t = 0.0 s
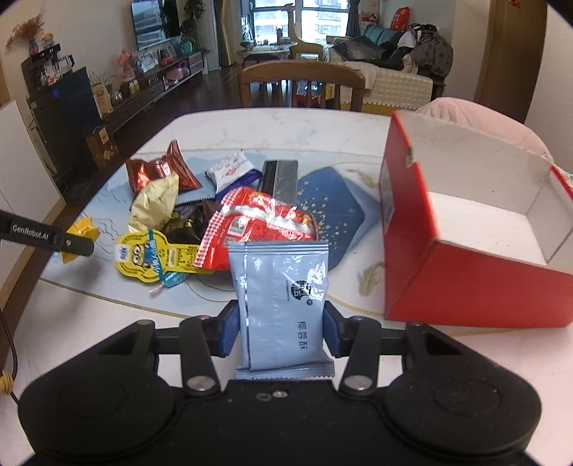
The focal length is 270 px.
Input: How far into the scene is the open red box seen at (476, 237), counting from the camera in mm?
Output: Approx. 274 millimetres
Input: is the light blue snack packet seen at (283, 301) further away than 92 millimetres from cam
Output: Yes
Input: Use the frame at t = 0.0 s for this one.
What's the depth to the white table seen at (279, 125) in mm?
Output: Approx. 468 millimetres
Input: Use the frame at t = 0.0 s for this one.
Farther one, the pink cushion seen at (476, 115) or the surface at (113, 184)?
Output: The pink cushion seen at (476, 115)
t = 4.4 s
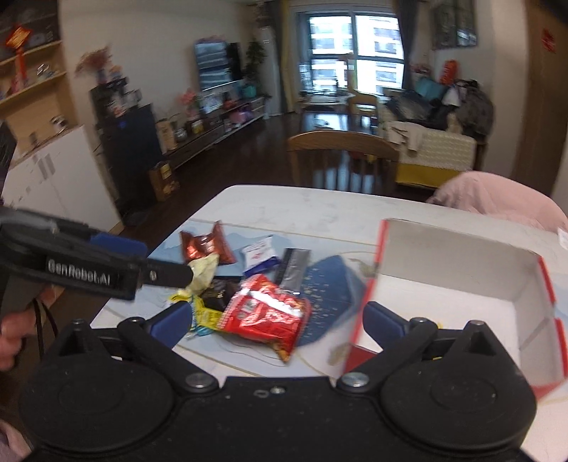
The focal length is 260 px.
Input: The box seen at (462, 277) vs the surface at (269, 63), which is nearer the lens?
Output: The box seen at (462, 277)
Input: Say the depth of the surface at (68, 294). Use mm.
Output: Approx. 1423 millimetres
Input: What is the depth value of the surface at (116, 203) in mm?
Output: Approx. 2024 millimetres
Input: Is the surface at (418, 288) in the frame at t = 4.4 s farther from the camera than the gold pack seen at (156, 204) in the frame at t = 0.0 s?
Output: Yes
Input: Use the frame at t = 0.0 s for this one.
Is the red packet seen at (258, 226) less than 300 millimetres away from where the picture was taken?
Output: Yes
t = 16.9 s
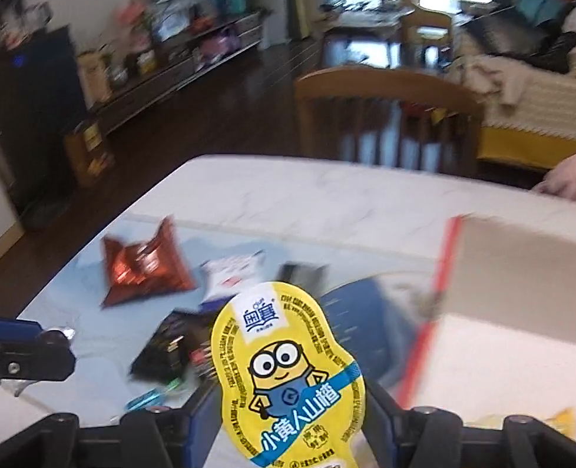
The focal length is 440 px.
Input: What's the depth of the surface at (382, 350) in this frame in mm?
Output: Approx. 369 millimetres
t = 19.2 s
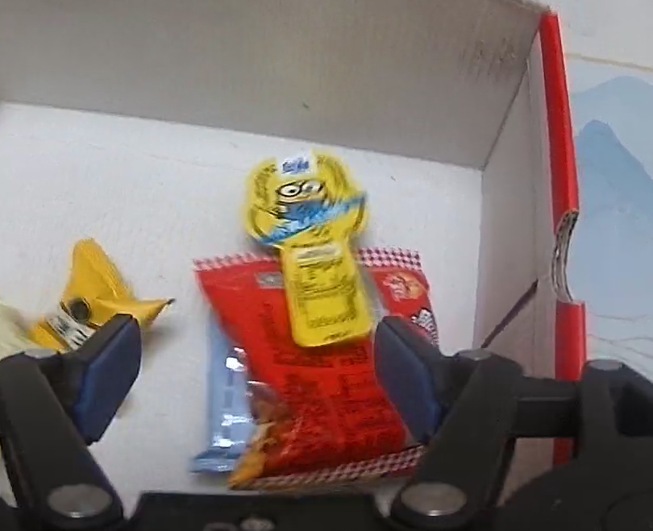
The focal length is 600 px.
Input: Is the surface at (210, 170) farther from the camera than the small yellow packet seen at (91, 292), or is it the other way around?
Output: The surface at (210, 170)
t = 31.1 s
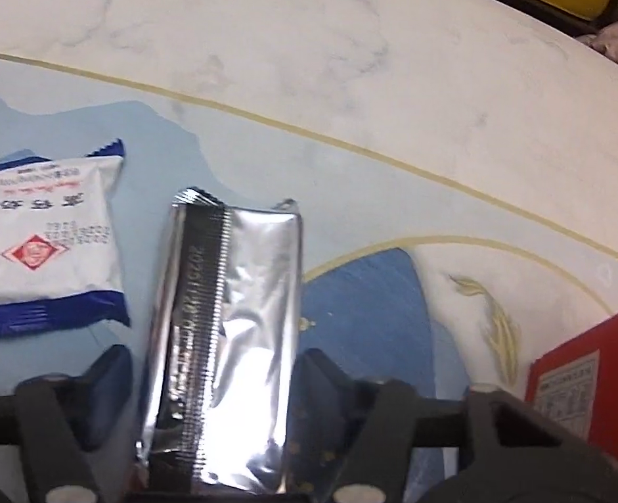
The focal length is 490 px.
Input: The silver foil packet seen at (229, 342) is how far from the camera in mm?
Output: Approx. 149 millimetres
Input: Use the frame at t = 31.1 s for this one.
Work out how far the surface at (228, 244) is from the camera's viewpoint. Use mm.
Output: Approx. 162 millimetres
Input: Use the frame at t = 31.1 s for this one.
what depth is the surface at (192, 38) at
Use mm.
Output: Approx. 235 millimetres
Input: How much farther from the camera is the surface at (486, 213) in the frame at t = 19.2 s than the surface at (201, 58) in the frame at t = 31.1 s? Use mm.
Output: 48 millimetres
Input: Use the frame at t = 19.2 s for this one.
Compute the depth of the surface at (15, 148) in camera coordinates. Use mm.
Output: Approx. 286 millimetres
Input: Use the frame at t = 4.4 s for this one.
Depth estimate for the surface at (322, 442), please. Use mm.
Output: Approx. 39 millimetres
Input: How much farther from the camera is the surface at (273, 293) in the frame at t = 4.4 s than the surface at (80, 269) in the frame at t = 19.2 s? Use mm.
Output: 117 millimetres
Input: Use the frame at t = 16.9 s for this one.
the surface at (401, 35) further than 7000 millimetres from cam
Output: No
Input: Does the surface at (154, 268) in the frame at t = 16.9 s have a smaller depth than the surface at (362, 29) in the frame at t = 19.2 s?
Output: No
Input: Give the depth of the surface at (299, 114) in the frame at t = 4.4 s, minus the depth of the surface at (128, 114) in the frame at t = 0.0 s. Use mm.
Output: 2269 millimetres
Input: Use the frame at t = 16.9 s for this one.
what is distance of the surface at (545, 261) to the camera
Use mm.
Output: Approx. 319 millimetres
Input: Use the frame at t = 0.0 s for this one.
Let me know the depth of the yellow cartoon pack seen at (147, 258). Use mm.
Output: Approx. 245 millimetres
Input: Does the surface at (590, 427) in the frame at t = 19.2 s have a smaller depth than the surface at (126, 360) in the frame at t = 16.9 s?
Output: Yes
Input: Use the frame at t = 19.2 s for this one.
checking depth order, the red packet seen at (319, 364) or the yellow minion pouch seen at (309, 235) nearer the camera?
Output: The red packet
